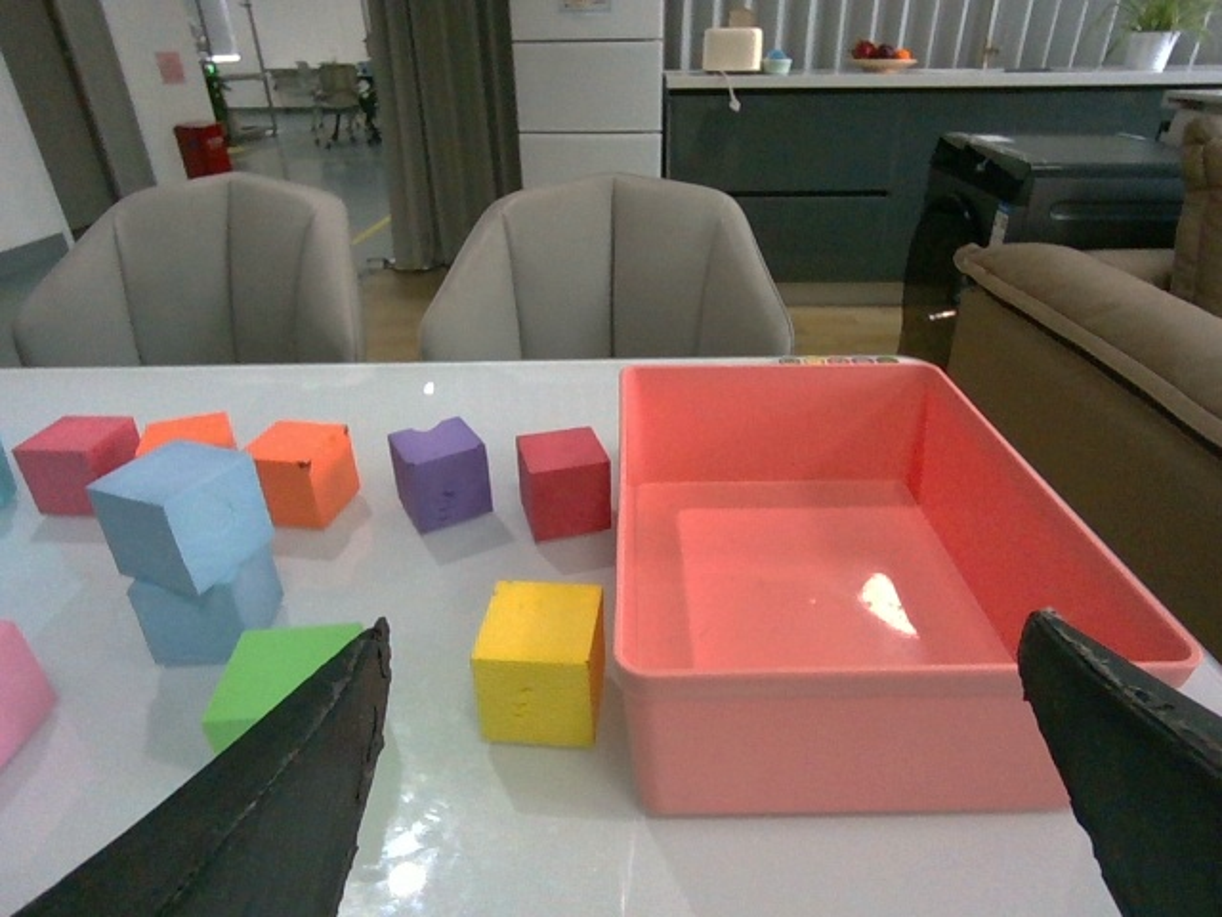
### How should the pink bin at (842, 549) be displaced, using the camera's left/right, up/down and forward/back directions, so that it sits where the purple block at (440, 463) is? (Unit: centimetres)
left: 29.4, up: 6.3 and forward: 0.7

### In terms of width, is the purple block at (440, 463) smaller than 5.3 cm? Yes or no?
No.

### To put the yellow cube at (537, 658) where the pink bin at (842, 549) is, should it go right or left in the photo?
right

